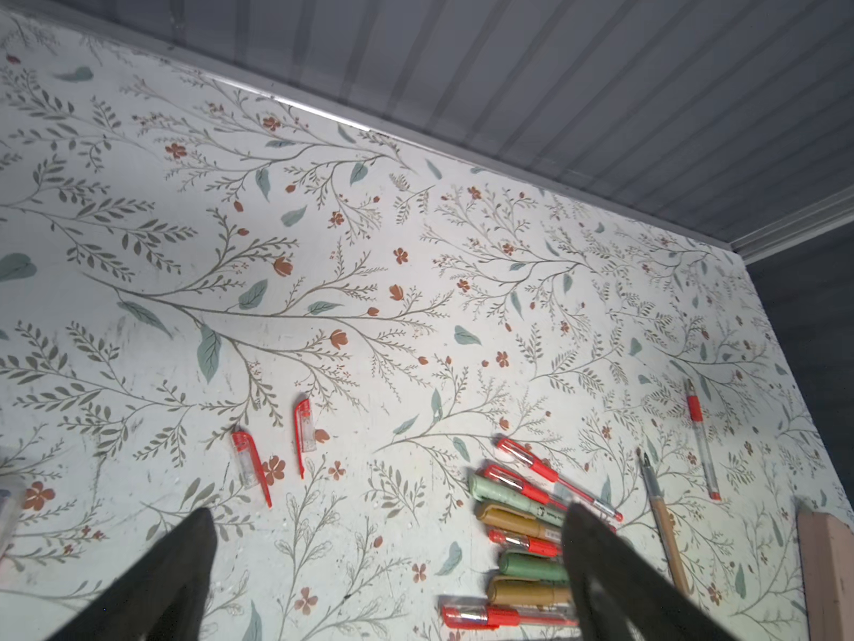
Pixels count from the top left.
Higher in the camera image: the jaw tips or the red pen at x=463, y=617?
In the camera image, the jaw tips appear higher than the red pen at x=463, y=617.
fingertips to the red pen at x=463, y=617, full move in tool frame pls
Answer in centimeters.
In the end effector's own frame, reaching the red pen at x=463, y=617 takes a move of 5.6 cm right, 20.9 cm down and 7.8 cm forward.
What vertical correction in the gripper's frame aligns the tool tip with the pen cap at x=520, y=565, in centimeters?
The gripper's vertical error to the pen cap at x=520, y=565, expressed in its own frame, is 20.6 cm down.
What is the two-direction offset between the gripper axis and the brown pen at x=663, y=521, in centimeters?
To line the gripper up with the brown pen at x=663, y=521 in its own frame, it should move 28.2 cm right and 25.0 cm down.
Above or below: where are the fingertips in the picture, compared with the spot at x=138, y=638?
The fingertips appear above the spot at x=138, y=638 in the picture.
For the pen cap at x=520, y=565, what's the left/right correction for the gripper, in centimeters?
10.7 cm right to line up with the pen cap at x=520, y=565.
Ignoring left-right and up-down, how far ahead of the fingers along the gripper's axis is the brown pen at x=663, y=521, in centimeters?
17.7 cm along the approach axis.
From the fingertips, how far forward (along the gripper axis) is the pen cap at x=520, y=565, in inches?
4.3 in or so.
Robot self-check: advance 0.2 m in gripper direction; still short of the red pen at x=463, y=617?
no
